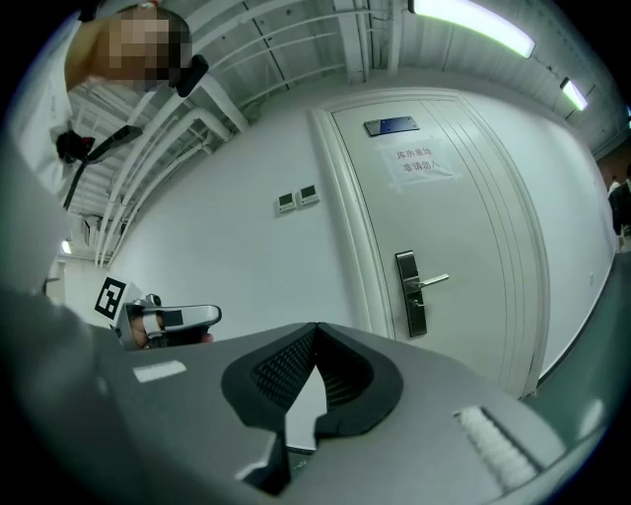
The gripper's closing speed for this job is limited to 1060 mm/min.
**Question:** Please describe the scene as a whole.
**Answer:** The scene is an indoor space with white walls, exposed white pipes overhead and bright ceiling lights. A closed door bearing a paper notice stands beyond the gripper, and two small panels are mounted on the wall beside it. A person with a blurred face leans in at the upper left, while a hand-held device with a black-and-white square marker appears at the lower left.

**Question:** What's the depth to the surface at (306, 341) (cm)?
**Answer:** 8.8

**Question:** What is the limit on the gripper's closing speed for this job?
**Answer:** 1060 mm/min.

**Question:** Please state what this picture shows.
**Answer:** The picture shows a wide-angle view past a dark gripper toward a closed, light-coloured door in a white wall, with a person at the upper left.

